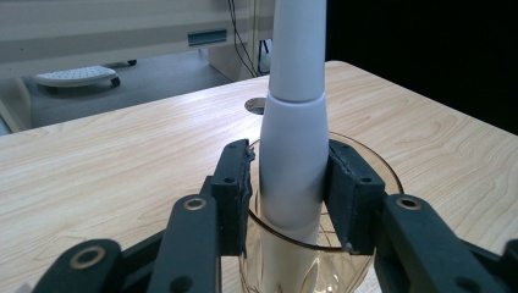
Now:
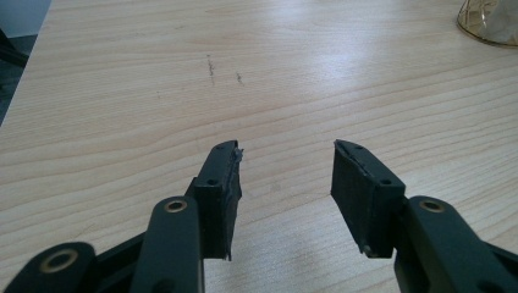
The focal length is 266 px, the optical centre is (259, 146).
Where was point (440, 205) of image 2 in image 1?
on the gripper
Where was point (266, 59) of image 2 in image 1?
out of view
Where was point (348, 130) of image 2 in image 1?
out of view
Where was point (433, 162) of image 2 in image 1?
out of view
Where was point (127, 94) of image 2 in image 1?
out of view
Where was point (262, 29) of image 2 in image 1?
out of view
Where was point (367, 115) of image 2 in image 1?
out of view
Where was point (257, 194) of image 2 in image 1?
out of view
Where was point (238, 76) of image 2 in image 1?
out of view
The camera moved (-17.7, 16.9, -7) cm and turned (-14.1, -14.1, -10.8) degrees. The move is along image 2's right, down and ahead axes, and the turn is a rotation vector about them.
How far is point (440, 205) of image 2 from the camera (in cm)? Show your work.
Match in image 1: it moves with the camera, so can't triangulate
Estimated depth ≈ 6.7 cm
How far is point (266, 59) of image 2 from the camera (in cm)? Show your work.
Match in image 1: out of view, so can't triangulate
Estimated depth ≈ 23.2 cm
